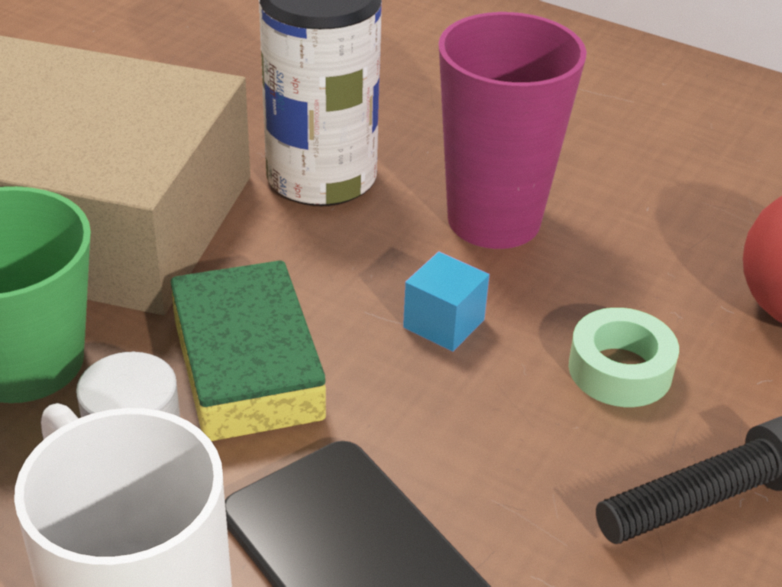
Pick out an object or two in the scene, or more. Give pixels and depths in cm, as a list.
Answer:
- bolt (696, 486): 54.1 cm
- cup (505, 121): 63.5 cm

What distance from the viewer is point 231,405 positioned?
57.0 cm

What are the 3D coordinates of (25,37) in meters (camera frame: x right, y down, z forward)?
(-0.254, -0.177, 0.864)

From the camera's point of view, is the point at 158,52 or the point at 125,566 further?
the point at 158,52

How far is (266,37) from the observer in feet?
2.186

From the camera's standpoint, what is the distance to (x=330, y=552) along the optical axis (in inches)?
20.71

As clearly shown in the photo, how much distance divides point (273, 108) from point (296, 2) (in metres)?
0.063

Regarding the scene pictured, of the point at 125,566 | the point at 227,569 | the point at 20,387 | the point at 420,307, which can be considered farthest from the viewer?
the point at 420,307

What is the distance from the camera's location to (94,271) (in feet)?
2.102

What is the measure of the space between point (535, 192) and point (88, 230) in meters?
0.242

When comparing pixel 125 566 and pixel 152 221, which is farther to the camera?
pixel 152 221

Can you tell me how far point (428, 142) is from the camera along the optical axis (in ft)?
2.559

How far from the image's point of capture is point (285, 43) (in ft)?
2.156

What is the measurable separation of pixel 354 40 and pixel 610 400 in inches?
9.05

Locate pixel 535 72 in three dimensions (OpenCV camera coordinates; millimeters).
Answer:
(80, -122, 688)

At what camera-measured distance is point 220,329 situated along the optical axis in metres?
0.598

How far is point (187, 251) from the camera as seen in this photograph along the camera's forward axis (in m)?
0.663

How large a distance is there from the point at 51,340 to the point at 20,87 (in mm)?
179
